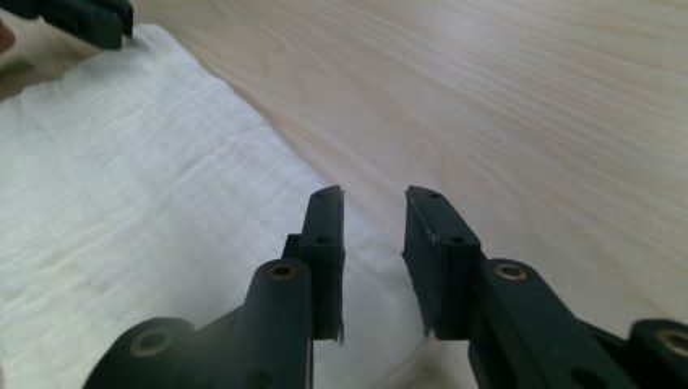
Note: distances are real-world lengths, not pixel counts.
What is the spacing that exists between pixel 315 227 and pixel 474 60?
0.496 feet

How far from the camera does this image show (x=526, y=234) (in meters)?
0.131

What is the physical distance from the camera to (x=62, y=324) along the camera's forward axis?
14.3 cm

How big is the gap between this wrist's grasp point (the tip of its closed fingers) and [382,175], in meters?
0.047

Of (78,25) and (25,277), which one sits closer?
(25,277)

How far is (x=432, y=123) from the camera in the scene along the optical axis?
0.548 ft

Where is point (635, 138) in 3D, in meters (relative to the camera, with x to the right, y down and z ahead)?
(0.120, -0.023, 0.144)

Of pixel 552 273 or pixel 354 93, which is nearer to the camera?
pixel 552 273

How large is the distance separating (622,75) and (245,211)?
184 mm

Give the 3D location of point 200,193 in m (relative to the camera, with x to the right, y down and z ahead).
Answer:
(-0.067, 0.000, 0.165)

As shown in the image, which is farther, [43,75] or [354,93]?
[43,75]

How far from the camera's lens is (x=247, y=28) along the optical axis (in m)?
0.245

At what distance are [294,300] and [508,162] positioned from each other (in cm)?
12.1

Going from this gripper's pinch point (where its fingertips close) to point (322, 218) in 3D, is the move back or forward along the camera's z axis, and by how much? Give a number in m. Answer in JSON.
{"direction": "back", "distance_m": 0.028}

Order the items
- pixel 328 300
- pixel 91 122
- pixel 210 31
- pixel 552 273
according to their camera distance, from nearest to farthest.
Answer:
pixel 328 300
pixel 552 273
pixel 91 122
pixel 210 31

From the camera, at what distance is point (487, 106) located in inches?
6.58

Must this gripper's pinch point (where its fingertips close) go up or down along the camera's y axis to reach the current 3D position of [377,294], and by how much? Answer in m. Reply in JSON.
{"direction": "down", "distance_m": 0.021}

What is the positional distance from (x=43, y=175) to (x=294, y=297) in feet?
0.685

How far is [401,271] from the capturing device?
0.330 feet

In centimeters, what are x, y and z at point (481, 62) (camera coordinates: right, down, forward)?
(7.2, -6.9, 18.4)

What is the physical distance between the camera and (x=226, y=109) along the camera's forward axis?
0.639 feet

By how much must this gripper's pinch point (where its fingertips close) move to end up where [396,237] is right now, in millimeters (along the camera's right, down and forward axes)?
(11, 9, 16)

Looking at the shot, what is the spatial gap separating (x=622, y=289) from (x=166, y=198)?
18.6cm

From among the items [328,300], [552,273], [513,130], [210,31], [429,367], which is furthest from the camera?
[210,31]

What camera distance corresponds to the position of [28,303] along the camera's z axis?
0.152 meters

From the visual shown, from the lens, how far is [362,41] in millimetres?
212
